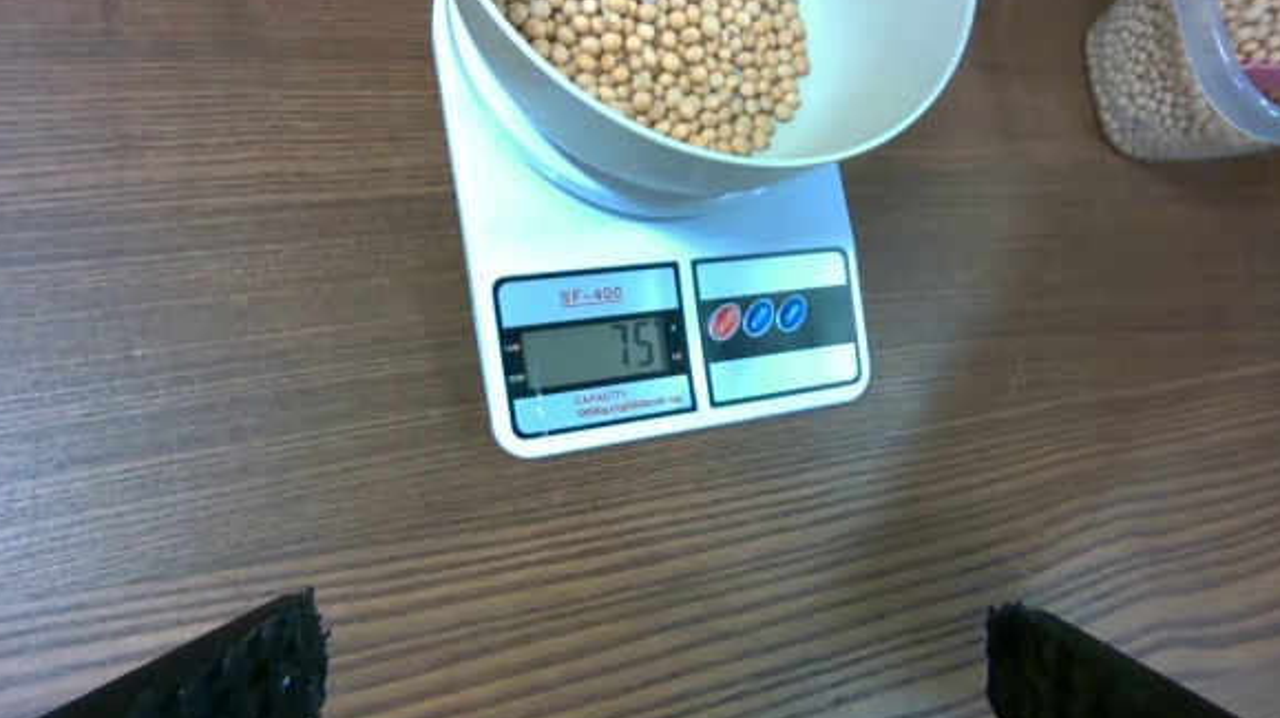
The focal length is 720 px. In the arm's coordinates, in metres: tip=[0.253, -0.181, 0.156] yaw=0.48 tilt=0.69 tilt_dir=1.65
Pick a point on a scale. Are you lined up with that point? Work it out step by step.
Scale: pixel (668, 305)
Going straight down, the gripper lands at: (525, 559)
Offset right in the image ≈ 0.045 m
Offset up in the image ≈ 0.091 m
Image right, in the arm's axes = (cos(yaw), sin(yaw)) = (cos(0.48), sin(0.48)) = (0.887, 0.462)
Image up, in the arm's axes = (-sin(yaw), cos(yaw)) = (-0.462, 0.887)
Move = offset right * image right + offset up * image up = 0.045 * (0.887, 0.462) + 0.091 * (-0.462, 0.887) = (-0.002, 0.102) m
Goal = tip + move = (0.253, -0.181) + (-0.002, 0.102) = (0.251, -0.079) m
Length of the move = sqrt((-0.002)^2 + 0.102^2) = 0.102 m
Lined up (within 0.02 m)? 0.102 >= 0.02, so no
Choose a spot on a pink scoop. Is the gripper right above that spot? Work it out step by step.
Pink scoop: pixel (1278, 76)
Going straight down, the gripper lands at: (525, 559)
Offset right in the image ≈ 0.327 m
Offset up in the image ≈ 0.217 m
Image right, in the arm's axes = (cos(yaw), sin(yaw)) = (cos(0.48), sin(0.48)) = (0.887, 0.462)
Image up, in the arm's axes = (-sin(yaw), cos(yaw)) = (-0.462, 0.887)
Move = offset right * image right + offset up * image up = 0.327 * (0.887, 0.462) + 0.217 * (-0.462, 0.887) = (0.190, 0.344) m
Goal = tip + move = (0.253, -0.181) + (0.190, 0.344) = (0.443, 0.163) m
Length of the move = sqrt(0.190^2 + 0.344^2) = 0.393 m
Lined up (within 0.02 m)? 0.393 >= 0.02, so no
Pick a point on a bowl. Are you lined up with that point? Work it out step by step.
Bowl: pixel (885, 32)
Going straight down, the gripper lands at: (525, 559)
Offset right in the image ≈ 0.107 m
Offset up in the image ≈ 0.182 m
Image right, in the arm's axes = (cos(yaw), sin(yaw)) = (cos(0.48), sin(0.48)) = (0.887, 0.462)
Image up, in the arm's axes = (-sin(yaw), cos(yaw)) = (-0.462, 0.887)
Move = offset right * image right + offset up * image up = 0.107 * (0.887, 0.462) + 0.182 * (-0.462, 0.887) = (0.011, 0.211) m
Goal = tip + move = (0.253, -0.181) + (0.011, 0.211) = (0.264, 0.030) m
Length of the move = sqrt(0.011^2 + 0.211^2) = 0.211 m
Lined up (within 0.02 m)? 0.211 >= 0.02, so no
